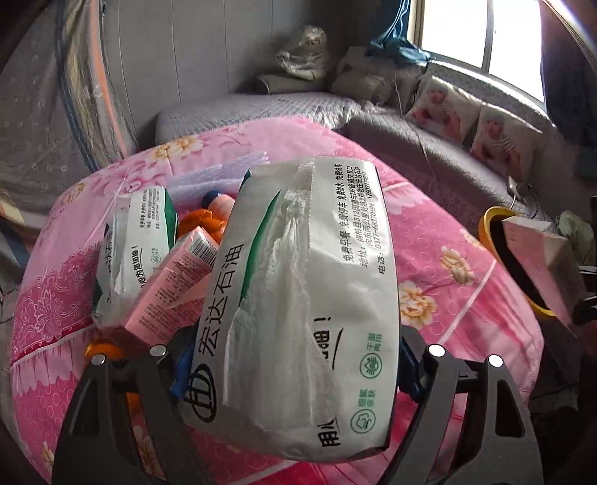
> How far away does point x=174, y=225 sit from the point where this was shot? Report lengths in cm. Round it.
21
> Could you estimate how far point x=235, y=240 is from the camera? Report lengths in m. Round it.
0.11
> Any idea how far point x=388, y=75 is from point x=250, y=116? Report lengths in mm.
1146
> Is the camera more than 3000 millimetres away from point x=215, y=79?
nope
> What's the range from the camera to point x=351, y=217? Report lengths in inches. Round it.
4
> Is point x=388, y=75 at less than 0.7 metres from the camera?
nope
